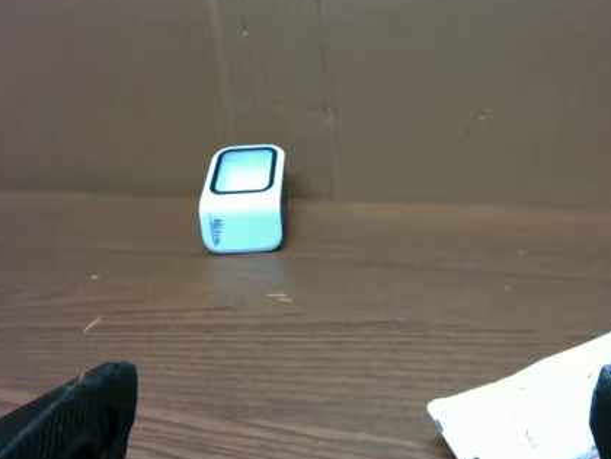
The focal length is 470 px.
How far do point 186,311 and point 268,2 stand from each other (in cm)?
37.6

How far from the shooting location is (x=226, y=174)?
560mm

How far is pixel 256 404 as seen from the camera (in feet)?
1.124

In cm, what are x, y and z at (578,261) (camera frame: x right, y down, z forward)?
(27.9, 3.3, 45.4)

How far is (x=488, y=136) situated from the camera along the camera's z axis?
0.559 m

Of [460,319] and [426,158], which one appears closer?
[460,319]

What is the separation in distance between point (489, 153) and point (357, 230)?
0.193 metres

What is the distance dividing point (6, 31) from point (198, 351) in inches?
23.59

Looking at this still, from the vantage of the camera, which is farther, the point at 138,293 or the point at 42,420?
the point at 138,293

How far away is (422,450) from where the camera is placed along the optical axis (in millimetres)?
289

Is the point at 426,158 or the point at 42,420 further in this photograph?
the point at 426,158

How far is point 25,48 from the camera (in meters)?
0.717

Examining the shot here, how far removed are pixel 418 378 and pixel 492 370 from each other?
0.056 metres

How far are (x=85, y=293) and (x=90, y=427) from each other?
0.459m

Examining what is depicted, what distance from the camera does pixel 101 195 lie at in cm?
76.0

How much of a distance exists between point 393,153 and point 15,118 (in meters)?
0.593

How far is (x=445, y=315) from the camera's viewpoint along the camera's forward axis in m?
0.404

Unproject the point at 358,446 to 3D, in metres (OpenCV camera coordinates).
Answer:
(0.034, 0.137, 0.300)

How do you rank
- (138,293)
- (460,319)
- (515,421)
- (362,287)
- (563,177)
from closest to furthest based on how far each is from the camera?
(515,421), (460,319), (362,287), (138,293), (563,177)

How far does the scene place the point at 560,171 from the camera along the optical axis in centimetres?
54.8

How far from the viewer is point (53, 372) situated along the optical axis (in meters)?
0.401

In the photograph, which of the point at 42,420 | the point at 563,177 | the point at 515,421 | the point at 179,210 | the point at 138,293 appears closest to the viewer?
the point at 42,420

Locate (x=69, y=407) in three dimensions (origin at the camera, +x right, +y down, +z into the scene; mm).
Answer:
(-38, 28, 81)
